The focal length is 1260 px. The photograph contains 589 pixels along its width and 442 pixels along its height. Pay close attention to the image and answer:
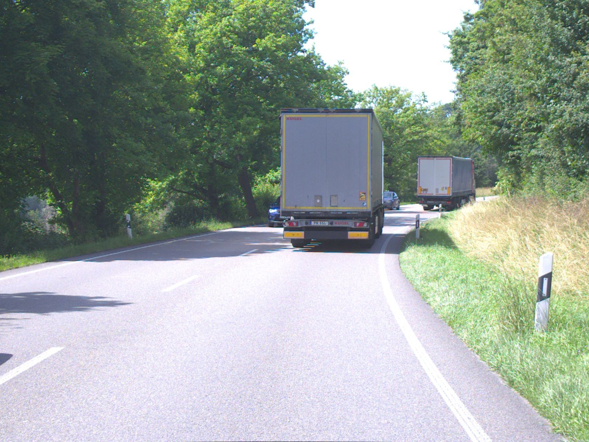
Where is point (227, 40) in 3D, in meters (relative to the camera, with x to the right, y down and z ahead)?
(-3.23, -8.63, 60.69)

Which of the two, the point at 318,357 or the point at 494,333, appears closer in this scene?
the point at 318,357

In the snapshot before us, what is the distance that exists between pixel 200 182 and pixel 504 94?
26768 millimetres

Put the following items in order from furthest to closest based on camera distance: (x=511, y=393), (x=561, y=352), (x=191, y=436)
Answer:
(x=561, y=352) → (x=511, y=393) → (x=191, y=436)

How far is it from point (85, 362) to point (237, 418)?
333cm

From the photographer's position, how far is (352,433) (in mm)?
8299

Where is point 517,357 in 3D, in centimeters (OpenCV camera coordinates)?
(198, 120, 1126)

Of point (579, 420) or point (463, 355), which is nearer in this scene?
point (579, 420)

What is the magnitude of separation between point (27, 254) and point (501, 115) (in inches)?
928

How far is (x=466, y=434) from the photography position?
27.7 feet

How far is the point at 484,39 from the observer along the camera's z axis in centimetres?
5626

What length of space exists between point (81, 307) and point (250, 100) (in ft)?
149

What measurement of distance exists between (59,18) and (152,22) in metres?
11.3

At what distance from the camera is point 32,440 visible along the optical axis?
7.96 meters

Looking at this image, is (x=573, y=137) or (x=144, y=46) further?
(x=144, y=46)

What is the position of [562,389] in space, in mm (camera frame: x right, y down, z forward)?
(1927, 1202, 9092)

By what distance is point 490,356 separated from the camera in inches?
476

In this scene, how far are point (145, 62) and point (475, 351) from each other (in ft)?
101

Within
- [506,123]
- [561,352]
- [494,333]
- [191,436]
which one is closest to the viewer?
[191,436]

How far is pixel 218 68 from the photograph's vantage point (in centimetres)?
6195

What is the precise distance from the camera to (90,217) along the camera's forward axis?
46489 mm

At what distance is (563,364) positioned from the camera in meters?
9.86

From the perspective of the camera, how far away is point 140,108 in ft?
146
